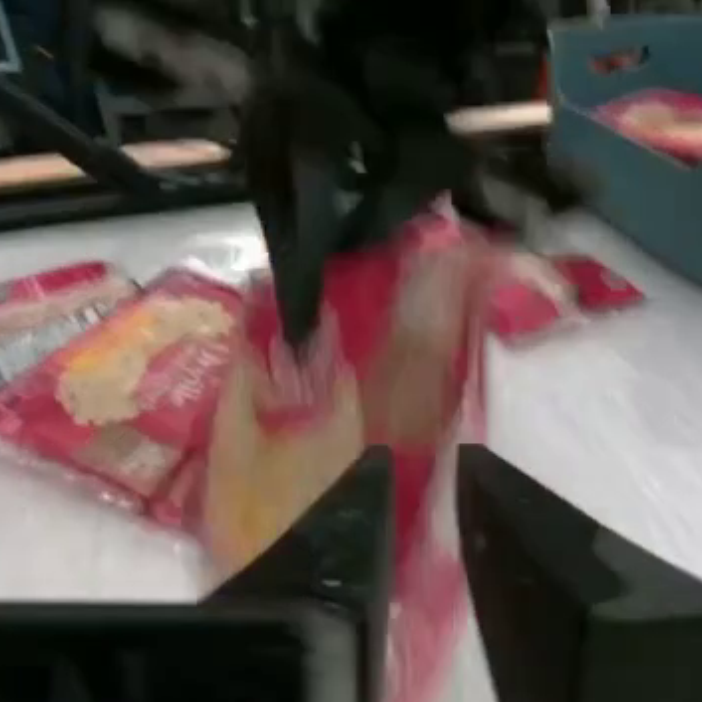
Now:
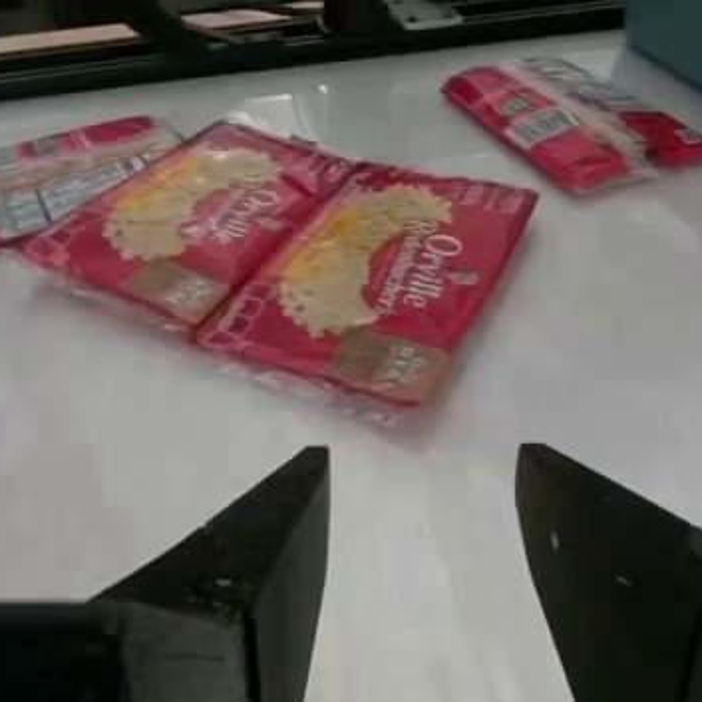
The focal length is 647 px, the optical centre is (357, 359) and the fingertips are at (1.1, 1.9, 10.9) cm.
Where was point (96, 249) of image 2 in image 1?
[48, 414]
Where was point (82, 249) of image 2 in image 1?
[34, 414]
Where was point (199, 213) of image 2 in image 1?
[153, 372]
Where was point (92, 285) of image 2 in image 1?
[43, 455]
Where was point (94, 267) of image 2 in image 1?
[46, 434]
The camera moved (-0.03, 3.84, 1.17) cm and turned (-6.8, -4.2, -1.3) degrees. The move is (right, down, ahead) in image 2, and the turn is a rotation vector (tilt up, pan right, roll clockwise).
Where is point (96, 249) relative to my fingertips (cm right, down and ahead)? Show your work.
Match in image 1: (48, 414)
Lens distortion: small
Without the rotation = (48, 414) rotated by (6.8, 4.2, 1.3) degrees = (105, 330)
Parallax in y = 330 - 249 = 81 px
Pixels from centre = 330 - 359 = -29 px
Depth = (focal length * move down - pixels from centre * move ahead) / parallax = (647 * 3.84 - (-29) * 1.17) / 81 = (2484.48 - (-33.93)) / 81 = 2518.41 / 81 = 31.1 cm
Right of the camera = (x - centre x) * depth / focal length = (96 - 357) * 31.1 / 647 = -12.5 cm
Down from the camera = (y - centre y) * depth / focal length = (249 - 359) * 31.1 / 647 = -5.3 cm
From the fingertips = (right, down, depth) - fingertips = (-12.5, -5.3, 31.1) - (1.1, 1.9, 10.9) = (-13.6, -7.2, 20.2) cm
Would the fingertips close on that exact spot? no
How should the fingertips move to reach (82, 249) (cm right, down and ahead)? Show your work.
Match in image 1: (34, 414)
Lens distortion: small
Without the rotation = (34, 414) rotated by (6.8, 4.2, 1.3) degrees = (92, 330)
Parallax in y = 330 - 249 = 81 px
Pixels from centre = 330 - 359 = -29 px
Depth = (focal length * move down - pixels from centre * move ahead) / parallax = (647 * 3.84 - (-29) * 1.17) / 81 = (2484.48 - (-33.93)) / 81 = 2518.41 / 81 = 31.1 cm
Right of the camera = (x - centre x) * depth / focal length = (82 - 357) * 31.1 / 647 = -13.2 cm
Down from the camera = (y - centre y) * depth / focal length = (249 - 359) * 31.1 / 647 = -5.3 cm
From the fingertips = (right, down, depth) - fingertips = (-13.2, -5.3, 31.1) - (1.1, 1.9, 10.9) = (-14.3, -7.2, 20.2) cm
Would the fingertips close on that exact spot? no
